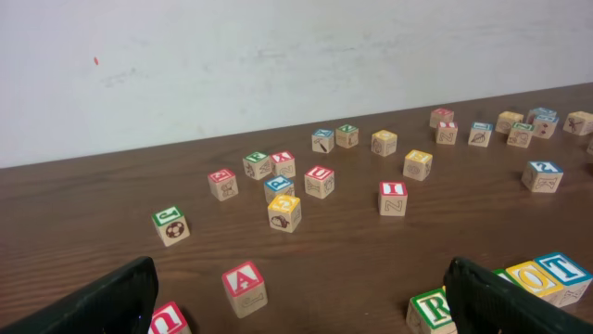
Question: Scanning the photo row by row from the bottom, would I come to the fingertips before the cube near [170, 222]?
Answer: yes

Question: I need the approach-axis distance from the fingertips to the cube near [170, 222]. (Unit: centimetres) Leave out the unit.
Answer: 20.8

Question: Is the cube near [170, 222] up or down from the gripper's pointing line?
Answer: down

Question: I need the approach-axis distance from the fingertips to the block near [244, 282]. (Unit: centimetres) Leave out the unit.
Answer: 11.9

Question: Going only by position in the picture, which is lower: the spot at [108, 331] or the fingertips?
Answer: the spot at [108, 331]

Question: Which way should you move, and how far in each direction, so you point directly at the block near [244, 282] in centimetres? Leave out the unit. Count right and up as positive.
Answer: -4.7, -13.2

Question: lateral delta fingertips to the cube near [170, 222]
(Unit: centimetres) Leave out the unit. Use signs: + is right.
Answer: -14.7

